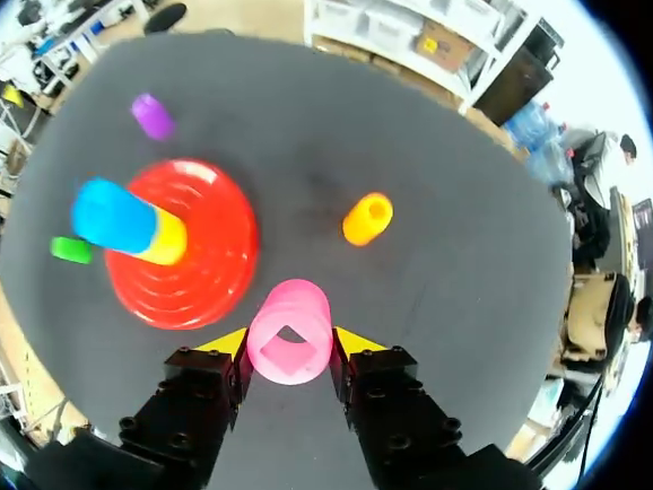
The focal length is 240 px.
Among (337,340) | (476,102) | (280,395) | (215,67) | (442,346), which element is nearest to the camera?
(337,340)

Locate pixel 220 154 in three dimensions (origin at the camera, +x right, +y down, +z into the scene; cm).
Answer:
(-11.4, -10.1, 23.1)

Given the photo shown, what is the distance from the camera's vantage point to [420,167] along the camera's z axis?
256mm

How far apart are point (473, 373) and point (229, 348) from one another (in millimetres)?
282

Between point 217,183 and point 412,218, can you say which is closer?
point 217,183

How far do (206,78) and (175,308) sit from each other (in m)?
0.309

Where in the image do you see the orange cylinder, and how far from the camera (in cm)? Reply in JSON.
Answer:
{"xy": [368, 219], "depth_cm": 18.1}

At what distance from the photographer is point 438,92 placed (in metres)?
1.188

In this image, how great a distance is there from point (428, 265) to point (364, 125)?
0.572 ft

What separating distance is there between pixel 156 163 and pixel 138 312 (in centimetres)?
17.5

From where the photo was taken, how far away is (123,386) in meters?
0.170

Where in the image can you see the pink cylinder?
(288, 322)

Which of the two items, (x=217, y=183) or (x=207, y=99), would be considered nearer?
(x=217, y=183)

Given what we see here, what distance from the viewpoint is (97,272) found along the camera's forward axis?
19.0cm

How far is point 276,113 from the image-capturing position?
0.810ft

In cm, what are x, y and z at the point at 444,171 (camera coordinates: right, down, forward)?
(14.7, -9.0, 26.0)

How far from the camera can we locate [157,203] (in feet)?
0.632

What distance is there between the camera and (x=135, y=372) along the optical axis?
0.178 metres

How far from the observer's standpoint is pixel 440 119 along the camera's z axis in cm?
27.5
